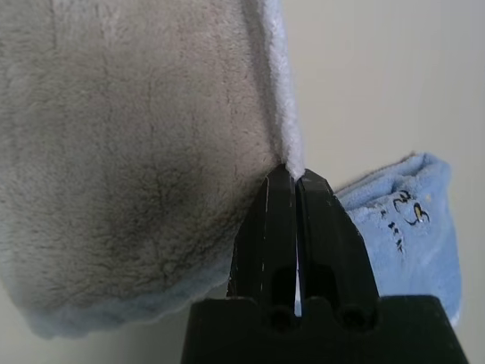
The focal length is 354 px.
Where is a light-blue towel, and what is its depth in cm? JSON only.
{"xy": [412, 222], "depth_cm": 18.9}
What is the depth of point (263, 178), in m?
0.146
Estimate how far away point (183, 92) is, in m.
0.129
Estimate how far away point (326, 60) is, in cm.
19.7
